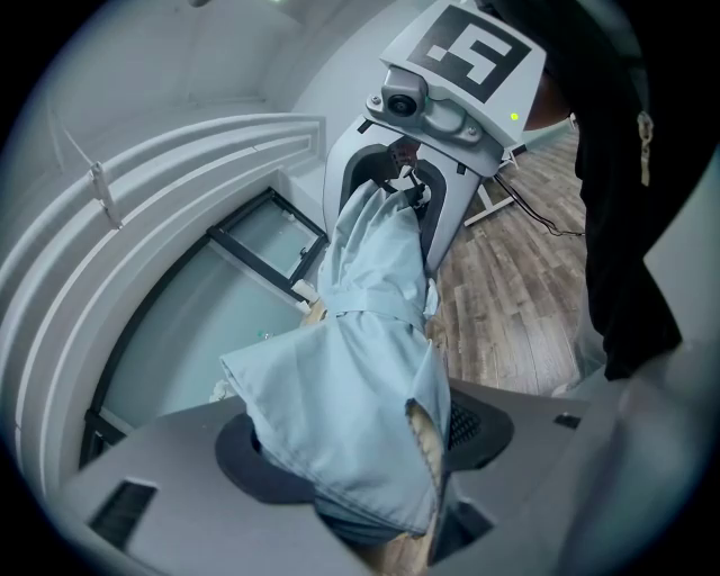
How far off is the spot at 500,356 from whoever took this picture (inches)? 29.4 in.
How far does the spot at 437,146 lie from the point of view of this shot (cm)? 8.6 cm.
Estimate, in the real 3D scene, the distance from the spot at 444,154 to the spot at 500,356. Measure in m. 1.063 m.
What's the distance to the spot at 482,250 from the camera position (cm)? 123.3 cm.
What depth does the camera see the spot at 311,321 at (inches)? 39.9 in.
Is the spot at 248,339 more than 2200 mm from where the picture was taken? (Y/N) N.
